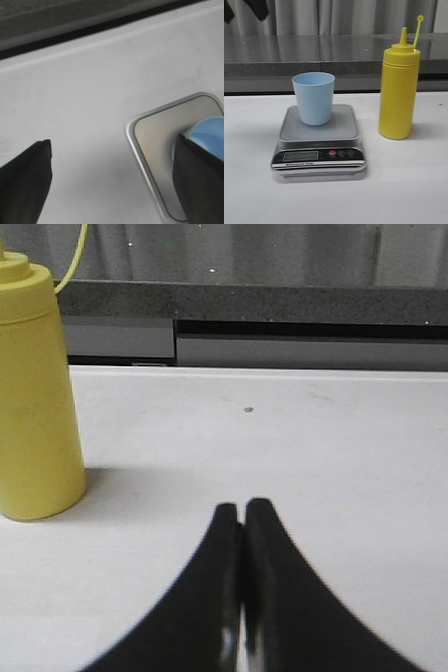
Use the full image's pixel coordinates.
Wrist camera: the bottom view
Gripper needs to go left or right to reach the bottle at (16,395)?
left

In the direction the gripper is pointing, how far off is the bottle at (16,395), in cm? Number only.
20.9

